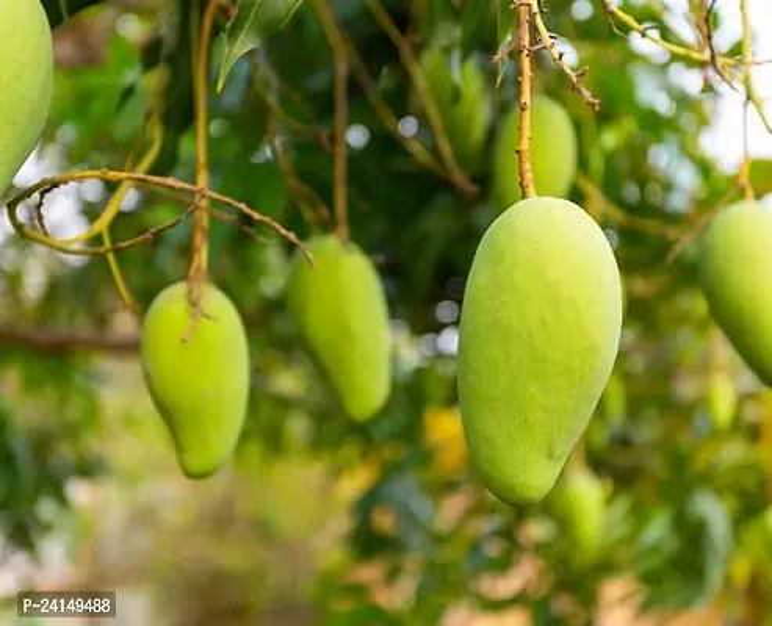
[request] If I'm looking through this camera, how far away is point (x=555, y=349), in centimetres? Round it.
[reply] 75
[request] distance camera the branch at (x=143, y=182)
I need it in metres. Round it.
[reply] 0.86
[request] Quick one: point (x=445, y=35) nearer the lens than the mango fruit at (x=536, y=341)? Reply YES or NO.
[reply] NO
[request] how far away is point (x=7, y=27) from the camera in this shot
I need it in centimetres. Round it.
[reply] 72
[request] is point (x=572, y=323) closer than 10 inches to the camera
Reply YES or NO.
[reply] NO
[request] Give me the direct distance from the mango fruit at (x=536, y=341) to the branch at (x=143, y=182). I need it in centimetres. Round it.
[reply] 23
